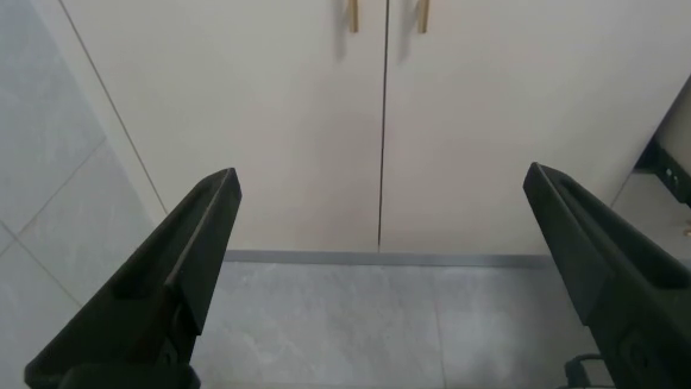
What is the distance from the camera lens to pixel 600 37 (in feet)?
1.49

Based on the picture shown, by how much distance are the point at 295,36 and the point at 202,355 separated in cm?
59.8

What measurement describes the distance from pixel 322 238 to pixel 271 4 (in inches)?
16.56

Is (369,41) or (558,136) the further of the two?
(558,136)

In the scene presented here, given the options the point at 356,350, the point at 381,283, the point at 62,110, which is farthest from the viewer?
the point at 381,283

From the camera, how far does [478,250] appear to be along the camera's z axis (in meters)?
0.75

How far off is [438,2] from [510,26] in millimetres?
93

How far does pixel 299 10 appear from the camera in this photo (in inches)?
17.73

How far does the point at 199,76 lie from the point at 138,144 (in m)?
0.17

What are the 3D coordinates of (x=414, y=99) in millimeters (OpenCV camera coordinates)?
(93, -129, 523)

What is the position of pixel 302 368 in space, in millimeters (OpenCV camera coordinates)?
(-79, 319, 711)

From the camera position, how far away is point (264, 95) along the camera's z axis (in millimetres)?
531

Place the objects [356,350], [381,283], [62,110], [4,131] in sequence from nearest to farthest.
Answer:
[4,131], [62,110], [356,350], [381,283]

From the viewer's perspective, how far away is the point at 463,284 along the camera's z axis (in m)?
0.83

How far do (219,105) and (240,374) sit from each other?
1.571 feet

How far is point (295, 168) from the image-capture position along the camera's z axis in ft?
2.03

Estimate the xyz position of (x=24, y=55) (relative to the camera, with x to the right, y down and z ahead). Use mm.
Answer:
(-391, -169, 478)

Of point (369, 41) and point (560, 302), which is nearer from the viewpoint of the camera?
point (369, 41)

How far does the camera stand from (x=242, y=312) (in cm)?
79.4

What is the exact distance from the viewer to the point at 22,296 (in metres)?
0.49

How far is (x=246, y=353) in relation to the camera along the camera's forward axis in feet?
2.40

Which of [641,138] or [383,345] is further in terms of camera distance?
[383,345]

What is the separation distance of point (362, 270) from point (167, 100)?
523 mm
